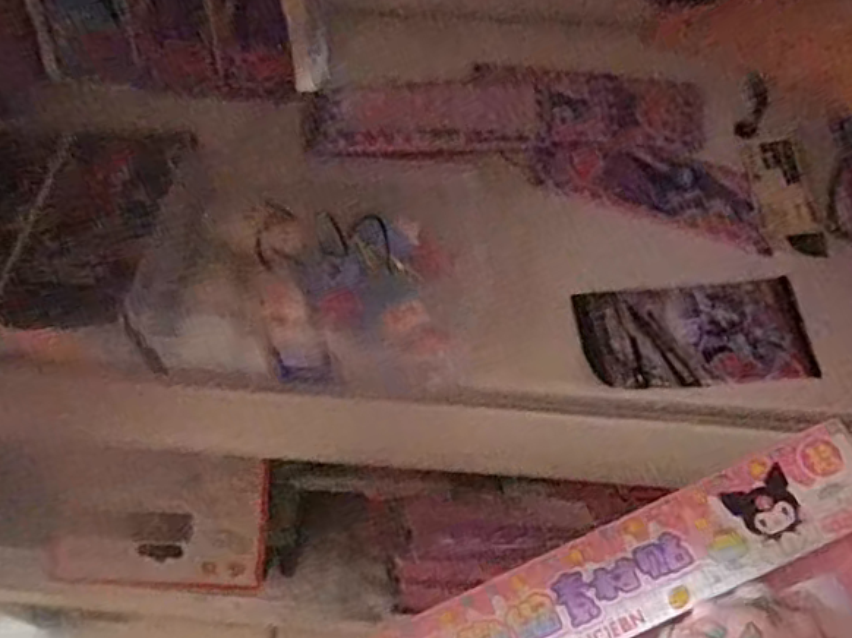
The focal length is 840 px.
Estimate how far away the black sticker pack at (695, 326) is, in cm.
45.2
